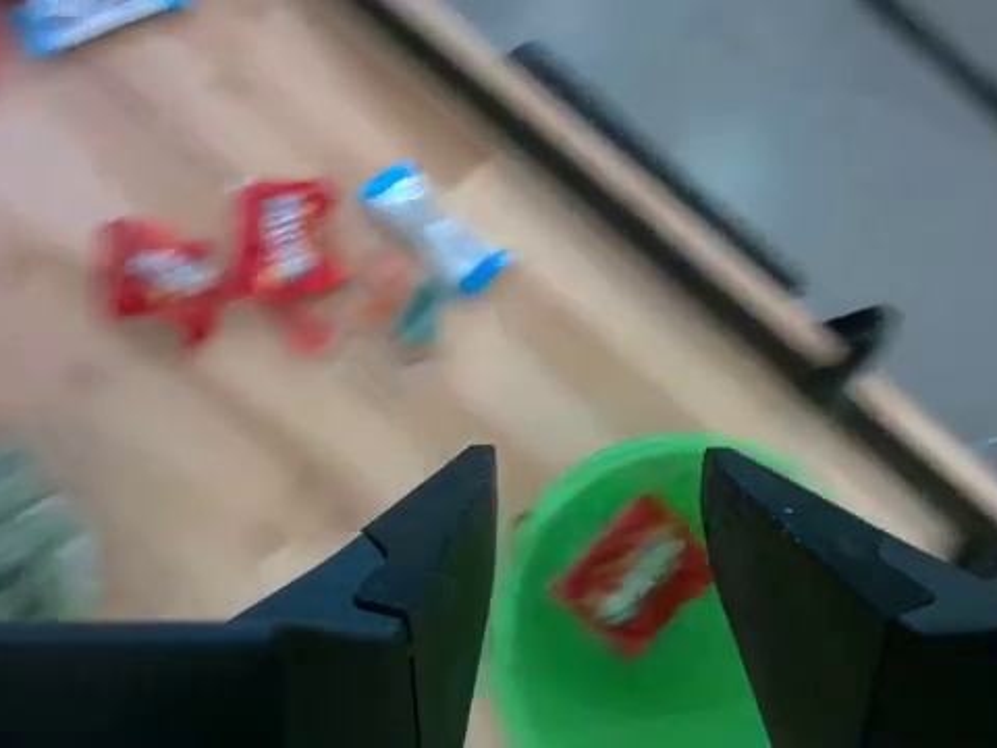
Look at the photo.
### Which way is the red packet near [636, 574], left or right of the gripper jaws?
right

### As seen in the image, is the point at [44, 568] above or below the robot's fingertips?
below

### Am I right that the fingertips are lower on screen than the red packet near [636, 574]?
no

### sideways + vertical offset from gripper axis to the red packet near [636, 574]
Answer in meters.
0.038 m right; 0.194 m down

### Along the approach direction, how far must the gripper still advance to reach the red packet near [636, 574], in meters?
0.233 m

